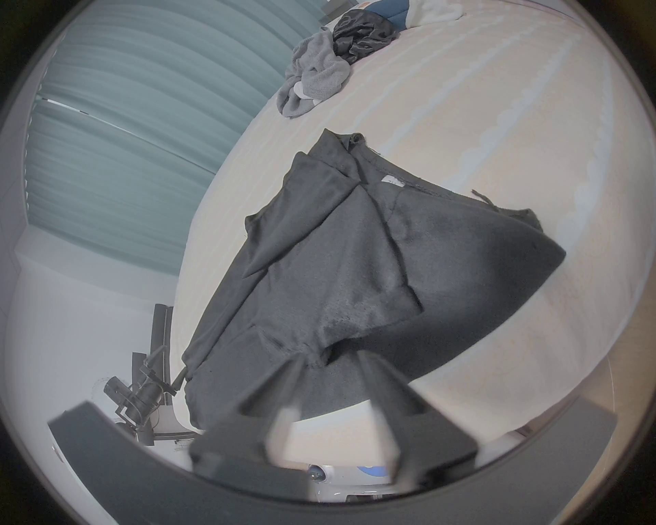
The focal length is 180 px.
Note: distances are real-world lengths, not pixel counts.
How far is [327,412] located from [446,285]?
11.7 centimetres

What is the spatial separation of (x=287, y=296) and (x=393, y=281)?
0.091 m

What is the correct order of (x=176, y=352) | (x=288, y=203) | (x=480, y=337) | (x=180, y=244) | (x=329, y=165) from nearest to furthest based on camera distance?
(x=480, y=337), (x=329, y=165), (x=288, y=203), (x=176, y=352), (x=180, y=244)

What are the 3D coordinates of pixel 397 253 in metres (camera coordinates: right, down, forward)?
(0.043, -0.006, 0.105)

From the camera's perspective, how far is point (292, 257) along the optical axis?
0.572ft

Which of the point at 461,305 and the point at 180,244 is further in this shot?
the point at 180,244

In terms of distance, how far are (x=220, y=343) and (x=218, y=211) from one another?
453 millimetres

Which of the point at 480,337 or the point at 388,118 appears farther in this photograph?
the point at 388,118

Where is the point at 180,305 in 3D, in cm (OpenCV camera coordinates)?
(-64.1, 18.1, 62.2)

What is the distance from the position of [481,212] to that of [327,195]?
118mm

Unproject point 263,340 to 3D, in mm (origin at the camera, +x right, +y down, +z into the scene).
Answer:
(-59, 69, 148)

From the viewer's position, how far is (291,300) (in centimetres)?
14.4

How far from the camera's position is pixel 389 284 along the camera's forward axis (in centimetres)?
9.7

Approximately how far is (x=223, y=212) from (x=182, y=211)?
156.5 cm

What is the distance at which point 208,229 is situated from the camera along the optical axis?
547mm

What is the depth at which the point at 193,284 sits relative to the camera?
1.645ft

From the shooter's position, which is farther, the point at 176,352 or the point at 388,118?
the point at 176,352

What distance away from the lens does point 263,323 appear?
0.160 metres

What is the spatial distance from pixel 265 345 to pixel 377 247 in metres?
0.123

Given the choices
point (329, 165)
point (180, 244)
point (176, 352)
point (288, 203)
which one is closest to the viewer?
point (329, 165)

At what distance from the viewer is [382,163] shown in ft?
0.452

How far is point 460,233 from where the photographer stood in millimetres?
81

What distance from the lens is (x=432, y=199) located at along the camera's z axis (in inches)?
3.77
